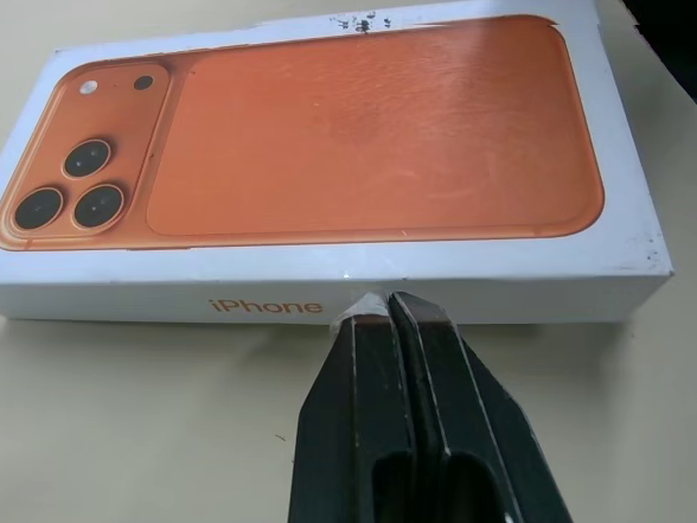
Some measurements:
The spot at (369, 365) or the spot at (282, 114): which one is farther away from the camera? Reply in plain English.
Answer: That's the spot at (282, 114).
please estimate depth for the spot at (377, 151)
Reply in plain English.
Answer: It's about 11.7 cm away.
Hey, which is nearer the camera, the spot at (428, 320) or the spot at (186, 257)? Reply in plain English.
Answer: The spot at (428, 320) is nearer the lens.
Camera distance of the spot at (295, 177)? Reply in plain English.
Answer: That's 11.8 cm.
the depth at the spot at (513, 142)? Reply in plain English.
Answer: About 11.2 cm.
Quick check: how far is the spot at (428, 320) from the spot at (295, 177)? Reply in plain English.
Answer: The distance is about 5.8 cm.
